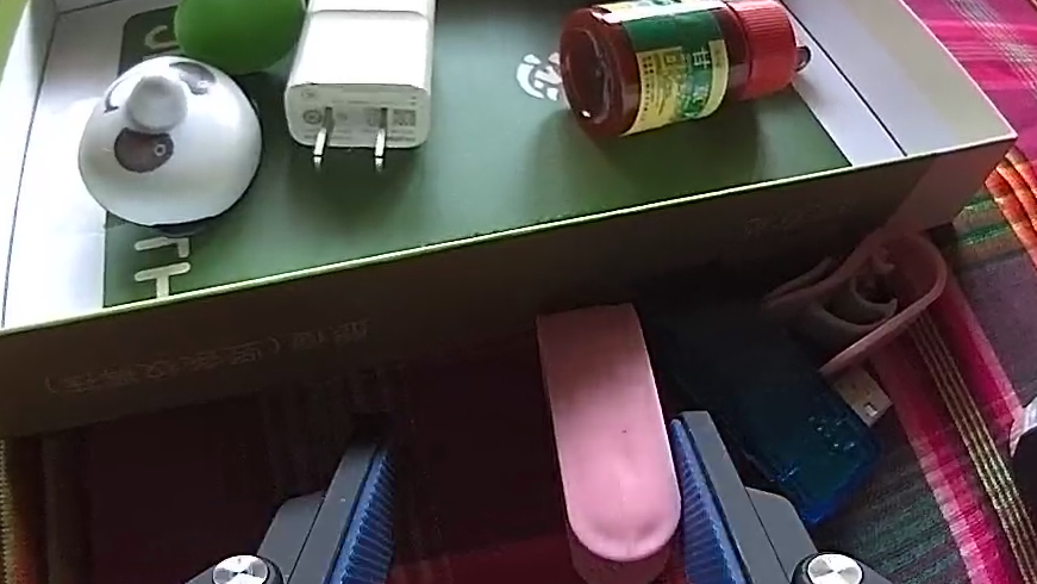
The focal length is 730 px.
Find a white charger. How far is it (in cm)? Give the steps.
Position in the image: (360, 78)
Edges: (289, 70), (431, 76)
Span in pixels = √((431 - 289)² + (76 - 70)²) = 142 px
True span ≈ 3.2 cm
Depth = focal length × true span / span in pixels = 730 × 3.2 / 142 = 16.5 cm
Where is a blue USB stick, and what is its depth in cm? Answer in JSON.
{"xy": [782, 399], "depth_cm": 12.8}
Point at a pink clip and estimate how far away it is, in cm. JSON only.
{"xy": [878, 298], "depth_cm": 15.0}
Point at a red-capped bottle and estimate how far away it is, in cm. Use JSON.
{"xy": [669, 66], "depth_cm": 15.9}
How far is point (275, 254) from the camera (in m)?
0.147
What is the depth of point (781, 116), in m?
0.194
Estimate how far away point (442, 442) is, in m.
0.130
